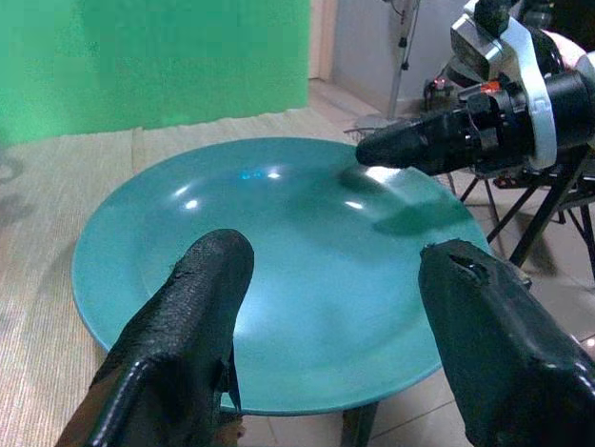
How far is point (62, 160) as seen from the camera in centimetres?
36.7

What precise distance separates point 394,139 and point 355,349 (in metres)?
0.13

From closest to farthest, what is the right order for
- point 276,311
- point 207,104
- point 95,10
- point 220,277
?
1. point 220,277
2. point 276,311
3. point 95,10
4. point 207,104

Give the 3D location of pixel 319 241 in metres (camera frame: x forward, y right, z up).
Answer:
(0.264, 0.015, -0.013)

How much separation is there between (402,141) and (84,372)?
0.22 meters

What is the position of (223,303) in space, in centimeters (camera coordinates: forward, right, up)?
(7.9, -1.5, -1.6)

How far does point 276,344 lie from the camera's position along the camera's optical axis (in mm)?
189

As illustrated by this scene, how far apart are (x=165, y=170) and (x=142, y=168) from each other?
91 millimetres

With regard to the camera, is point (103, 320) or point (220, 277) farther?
point (103, 320)

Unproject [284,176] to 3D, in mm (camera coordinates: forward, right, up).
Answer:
(311, -10, 37)

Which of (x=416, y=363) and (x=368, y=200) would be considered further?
(x=368, y=200)

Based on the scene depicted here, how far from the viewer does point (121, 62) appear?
1.267ft

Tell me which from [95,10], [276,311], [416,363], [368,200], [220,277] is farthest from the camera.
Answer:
[95,10]

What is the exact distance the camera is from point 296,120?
461 millimetres

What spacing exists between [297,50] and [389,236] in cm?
28.1

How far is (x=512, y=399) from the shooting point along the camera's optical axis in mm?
61

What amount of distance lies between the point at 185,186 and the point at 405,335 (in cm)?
18.8

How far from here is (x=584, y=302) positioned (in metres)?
1.06

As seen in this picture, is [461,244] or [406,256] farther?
[406,256]

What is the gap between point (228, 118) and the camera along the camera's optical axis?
45.7 centimetres

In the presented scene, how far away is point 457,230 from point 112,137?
1.155ft

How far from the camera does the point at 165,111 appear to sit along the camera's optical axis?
0.43m

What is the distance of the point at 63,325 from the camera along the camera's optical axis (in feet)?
0.70
